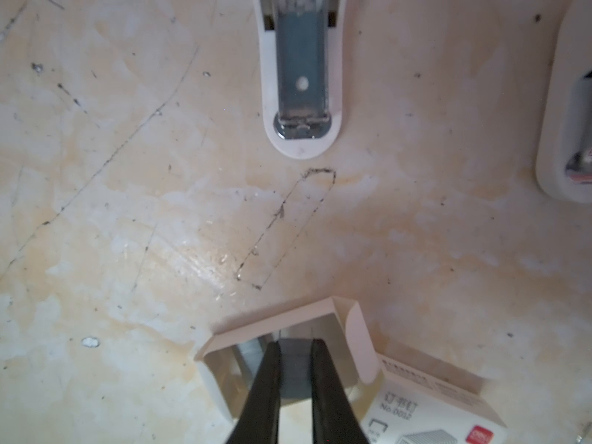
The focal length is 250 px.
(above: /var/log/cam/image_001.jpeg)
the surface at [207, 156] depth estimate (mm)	96
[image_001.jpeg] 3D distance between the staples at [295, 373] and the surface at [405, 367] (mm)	58
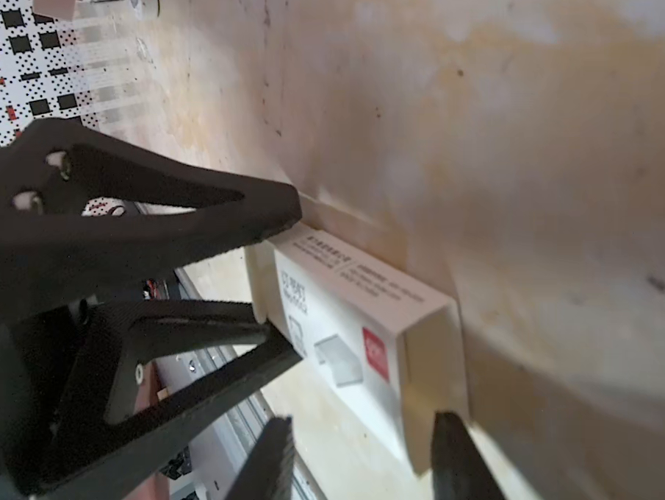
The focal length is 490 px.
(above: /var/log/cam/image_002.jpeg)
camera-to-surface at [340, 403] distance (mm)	175
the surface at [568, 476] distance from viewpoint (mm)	87
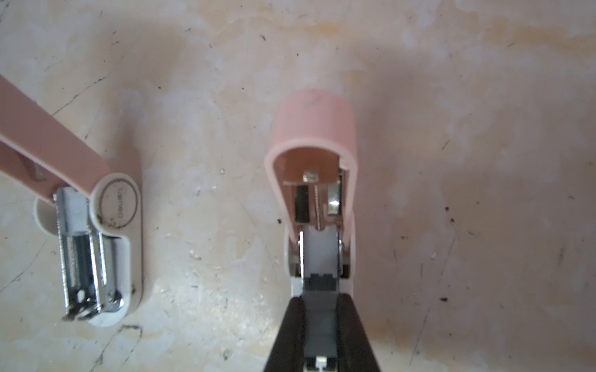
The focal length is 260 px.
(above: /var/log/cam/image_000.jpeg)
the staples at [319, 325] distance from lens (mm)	82
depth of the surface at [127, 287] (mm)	131
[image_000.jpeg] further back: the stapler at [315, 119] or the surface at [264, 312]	surface at [264, 312]
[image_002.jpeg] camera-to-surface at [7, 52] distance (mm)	635
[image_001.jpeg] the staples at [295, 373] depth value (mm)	78
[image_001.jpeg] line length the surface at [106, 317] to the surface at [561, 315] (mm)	196
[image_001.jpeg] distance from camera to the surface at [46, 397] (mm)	118
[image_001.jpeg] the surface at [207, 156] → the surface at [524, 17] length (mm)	122
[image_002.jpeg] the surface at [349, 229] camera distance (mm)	126
